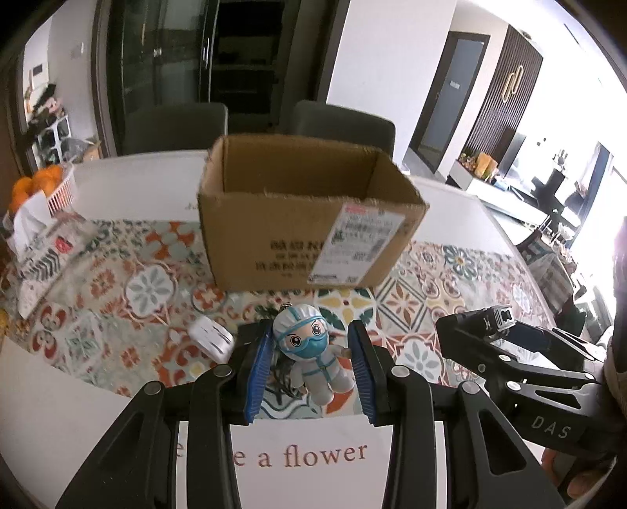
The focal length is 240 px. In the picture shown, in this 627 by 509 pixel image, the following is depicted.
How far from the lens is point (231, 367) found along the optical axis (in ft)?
0.256

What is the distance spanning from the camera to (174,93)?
1063mm

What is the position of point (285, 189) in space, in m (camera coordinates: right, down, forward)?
(-0.038, -0.118, 0.356)

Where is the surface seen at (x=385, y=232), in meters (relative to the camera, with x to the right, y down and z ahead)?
(0.081, -0.037, 0.253)

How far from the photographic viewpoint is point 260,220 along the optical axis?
215 mm

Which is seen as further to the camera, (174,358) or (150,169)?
(150,169)

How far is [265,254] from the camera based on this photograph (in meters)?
0.254

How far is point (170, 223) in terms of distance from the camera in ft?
1.199

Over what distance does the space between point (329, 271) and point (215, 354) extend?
164 mm

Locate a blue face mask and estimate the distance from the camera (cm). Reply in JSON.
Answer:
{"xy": [315, 346], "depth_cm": 10.9}

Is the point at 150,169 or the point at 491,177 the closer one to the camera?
the point at 150,169

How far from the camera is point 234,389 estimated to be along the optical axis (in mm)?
70

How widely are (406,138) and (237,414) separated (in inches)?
66.41

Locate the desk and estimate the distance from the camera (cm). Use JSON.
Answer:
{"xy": [450, 211], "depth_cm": 56.5}

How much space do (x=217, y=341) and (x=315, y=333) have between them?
148 millimetres

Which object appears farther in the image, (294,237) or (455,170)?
(455,170)

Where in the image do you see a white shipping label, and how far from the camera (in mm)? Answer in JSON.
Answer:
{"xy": [357, 243], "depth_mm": 261}

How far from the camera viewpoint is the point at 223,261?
25.5 centimetres

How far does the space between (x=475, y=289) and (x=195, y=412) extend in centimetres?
49.2

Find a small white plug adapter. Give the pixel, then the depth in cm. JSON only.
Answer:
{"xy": [211, 338], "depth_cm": 21.7}

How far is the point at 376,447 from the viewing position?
207mm
